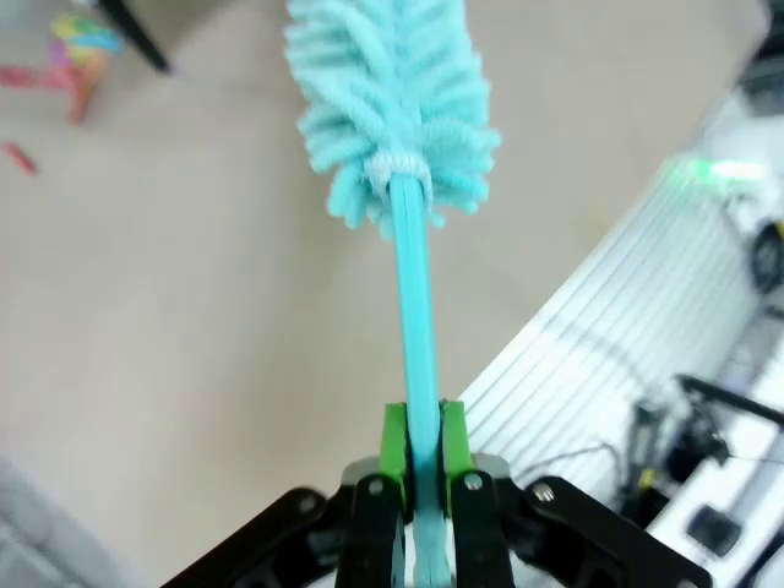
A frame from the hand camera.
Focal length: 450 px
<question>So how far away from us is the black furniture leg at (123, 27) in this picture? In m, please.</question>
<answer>approximately 0.283 m</answer>
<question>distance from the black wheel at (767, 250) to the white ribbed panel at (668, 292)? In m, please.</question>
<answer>approximately 0.330 m</answer>
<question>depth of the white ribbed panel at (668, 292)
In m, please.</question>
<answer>approximately 0.641 m</answer>
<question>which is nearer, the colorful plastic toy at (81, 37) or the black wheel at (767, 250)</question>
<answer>the colorful plastic toy</answer>
